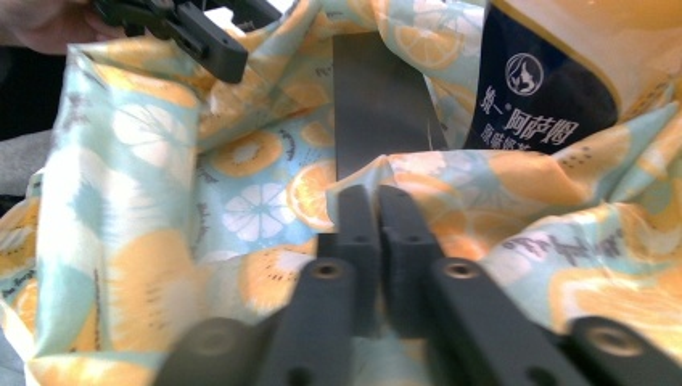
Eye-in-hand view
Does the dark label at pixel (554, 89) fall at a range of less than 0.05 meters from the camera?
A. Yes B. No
B
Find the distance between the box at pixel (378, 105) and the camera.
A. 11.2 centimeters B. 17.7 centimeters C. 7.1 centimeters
B
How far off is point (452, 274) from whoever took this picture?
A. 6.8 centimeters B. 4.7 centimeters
A
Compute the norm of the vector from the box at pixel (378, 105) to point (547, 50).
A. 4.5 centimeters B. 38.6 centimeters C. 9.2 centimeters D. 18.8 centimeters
C
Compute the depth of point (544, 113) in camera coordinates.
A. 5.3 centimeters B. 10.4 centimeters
B
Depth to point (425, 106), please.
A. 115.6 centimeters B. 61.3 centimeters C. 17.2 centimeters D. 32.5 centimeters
C
